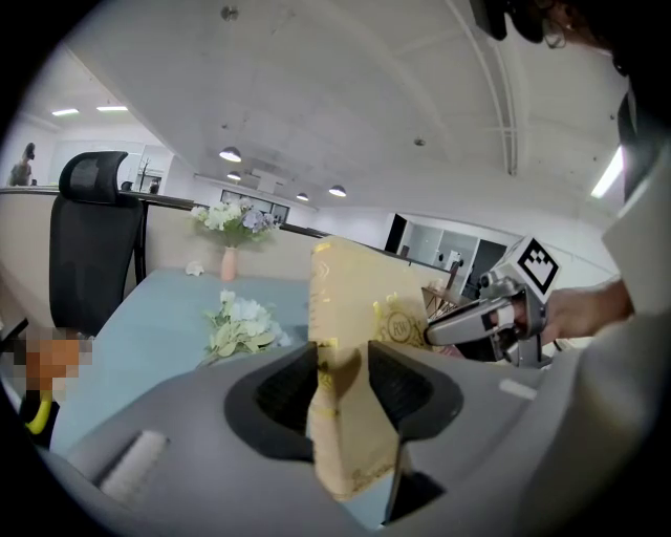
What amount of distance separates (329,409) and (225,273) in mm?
619

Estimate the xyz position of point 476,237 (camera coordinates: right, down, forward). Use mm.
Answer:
(4132, -817, 3745)

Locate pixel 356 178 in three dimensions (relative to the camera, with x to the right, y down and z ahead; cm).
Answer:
(65.9, -292.8, 492.0)

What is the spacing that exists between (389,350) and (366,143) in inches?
166.24

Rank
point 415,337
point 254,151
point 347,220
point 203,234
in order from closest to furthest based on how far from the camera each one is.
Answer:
point 415,337 < point 203,234 < point 254,151 < point 347,220

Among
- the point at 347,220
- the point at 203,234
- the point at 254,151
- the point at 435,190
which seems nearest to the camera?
the point at 203,234

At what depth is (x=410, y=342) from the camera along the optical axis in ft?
0.47

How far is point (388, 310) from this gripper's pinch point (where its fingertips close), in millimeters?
51

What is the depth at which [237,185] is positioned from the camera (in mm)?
5301

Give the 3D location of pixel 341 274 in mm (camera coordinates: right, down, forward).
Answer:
(3, 8, 132)

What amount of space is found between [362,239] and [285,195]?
383.3cm

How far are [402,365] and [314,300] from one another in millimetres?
79

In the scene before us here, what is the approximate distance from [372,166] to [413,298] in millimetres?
4820

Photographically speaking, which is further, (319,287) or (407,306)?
(407,306)

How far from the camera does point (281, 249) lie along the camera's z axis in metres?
0.71

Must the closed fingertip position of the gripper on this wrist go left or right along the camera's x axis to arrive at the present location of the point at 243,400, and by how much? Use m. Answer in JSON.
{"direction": "left", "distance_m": 0.043}

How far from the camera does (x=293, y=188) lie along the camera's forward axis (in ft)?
19.51

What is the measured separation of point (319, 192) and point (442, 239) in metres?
5.03

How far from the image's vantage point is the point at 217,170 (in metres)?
4.59

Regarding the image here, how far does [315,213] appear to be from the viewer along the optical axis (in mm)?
6951

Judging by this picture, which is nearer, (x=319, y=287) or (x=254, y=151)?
(x=319, y=287)

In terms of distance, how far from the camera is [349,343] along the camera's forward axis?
11.6 centimetres

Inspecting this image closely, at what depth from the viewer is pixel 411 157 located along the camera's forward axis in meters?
3.17

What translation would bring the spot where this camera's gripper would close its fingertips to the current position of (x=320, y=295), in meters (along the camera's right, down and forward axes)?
(-0.022, -0.029, 0.014)

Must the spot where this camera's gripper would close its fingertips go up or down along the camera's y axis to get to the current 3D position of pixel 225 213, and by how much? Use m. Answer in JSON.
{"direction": "up", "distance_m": 0.221}

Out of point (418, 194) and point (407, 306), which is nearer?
point (407, 306)

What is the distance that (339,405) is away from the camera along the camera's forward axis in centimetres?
10.1
